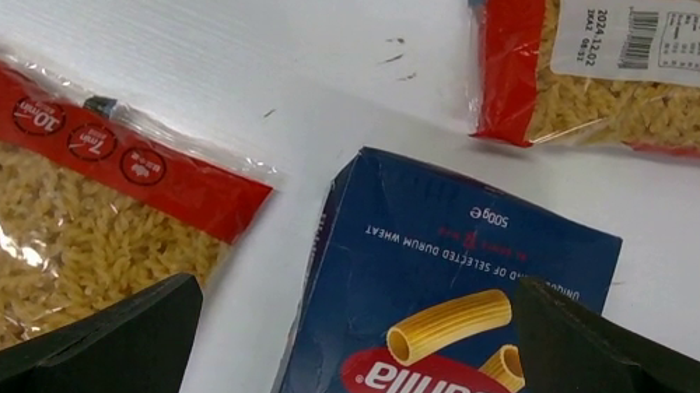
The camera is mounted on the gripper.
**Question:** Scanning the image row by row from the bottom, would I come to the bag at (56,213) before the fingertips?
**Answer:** no

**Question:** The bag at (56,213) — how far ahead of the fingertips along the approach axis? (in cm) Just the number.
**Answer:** 8.6

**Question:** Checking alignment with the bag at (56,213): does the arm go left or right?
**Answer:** left

